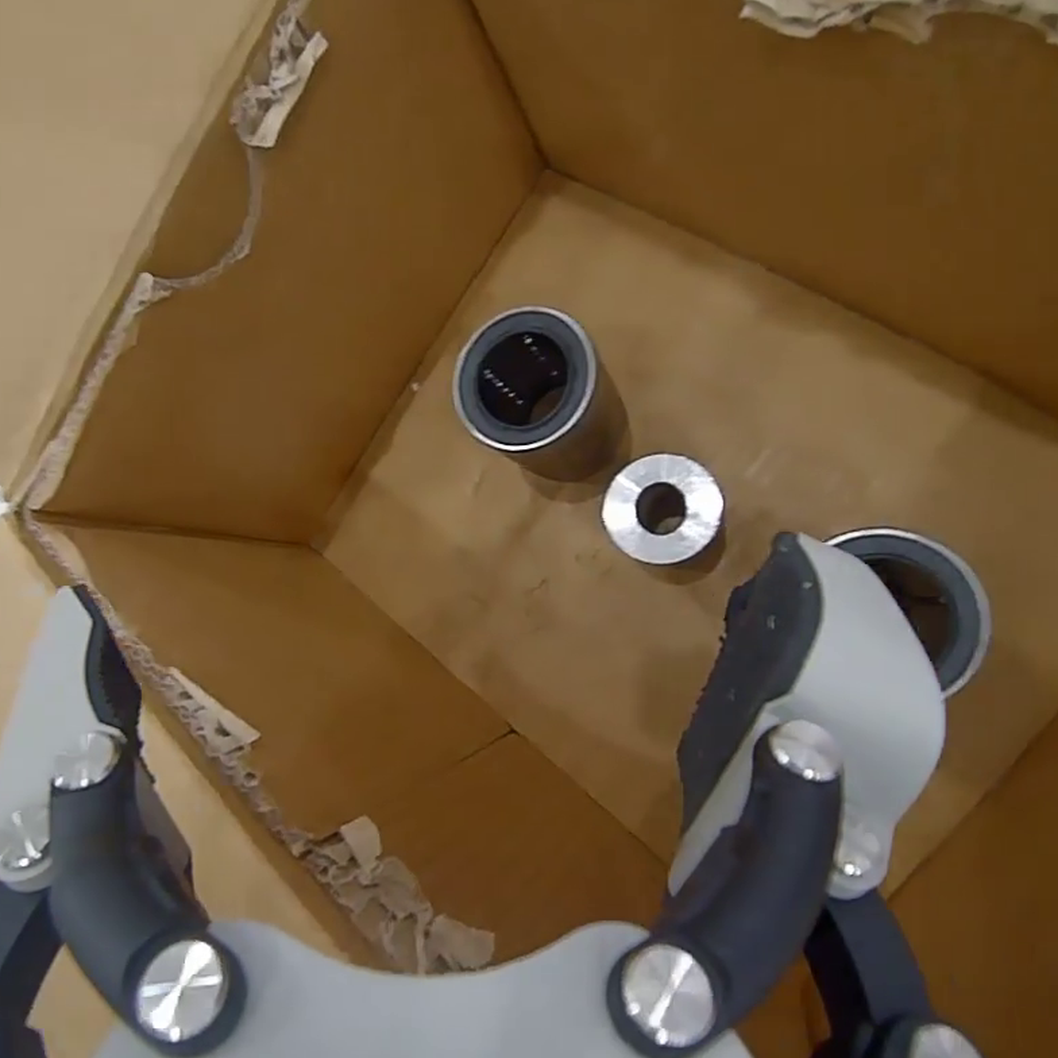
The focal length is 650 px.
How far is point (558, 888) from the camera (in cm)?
19.7
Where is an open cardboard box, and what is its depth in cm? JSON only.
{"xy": [827, 201], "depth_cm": 19.1}
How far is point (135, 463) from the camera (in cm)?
22.1
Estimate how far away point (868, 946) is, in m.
0.077
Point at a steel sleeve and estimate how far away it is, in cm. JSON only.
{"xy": [950, 625], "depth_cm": 17.0}
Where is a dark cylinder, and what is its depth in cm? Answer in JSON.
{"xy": [529, 387], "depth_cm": 26.6}
